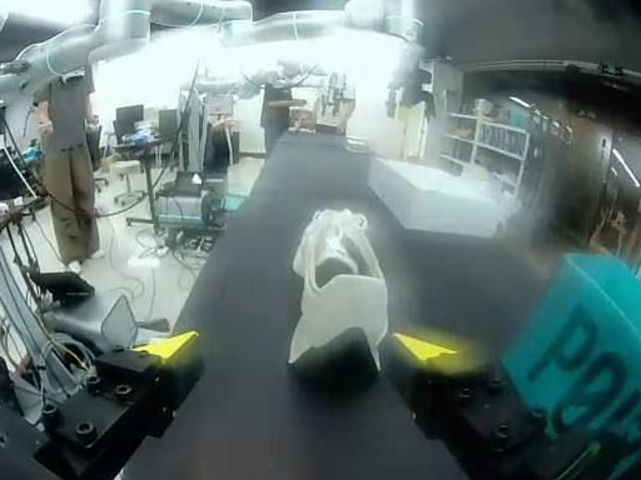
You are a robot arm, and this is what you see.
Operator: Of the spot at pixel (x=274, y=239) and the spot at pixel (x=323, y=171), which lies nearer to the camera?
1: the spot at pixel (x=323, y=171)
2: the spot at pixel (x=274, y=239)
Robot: 2
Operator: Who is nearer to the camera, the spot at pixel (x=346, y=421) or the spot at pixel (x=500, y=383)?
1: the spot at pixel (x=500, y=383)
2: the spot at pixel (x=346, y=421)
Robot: 1
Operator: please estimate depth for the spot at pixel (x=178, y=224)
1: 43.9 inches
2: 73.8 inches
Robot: 2
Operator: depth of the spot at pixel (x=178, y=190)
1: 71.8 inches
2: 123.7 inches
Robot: 1
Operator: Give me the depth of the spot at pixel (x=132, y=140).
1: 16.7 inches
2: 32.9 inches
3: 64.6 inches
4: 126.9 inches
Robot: 3
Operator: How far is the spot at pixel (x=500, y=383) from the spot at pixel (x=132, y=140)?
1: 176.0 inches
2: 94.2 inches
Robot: 2
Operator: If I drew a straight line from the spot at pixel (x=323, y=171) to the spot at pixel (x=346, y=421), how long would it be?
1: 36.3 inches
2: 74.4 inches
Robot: 1
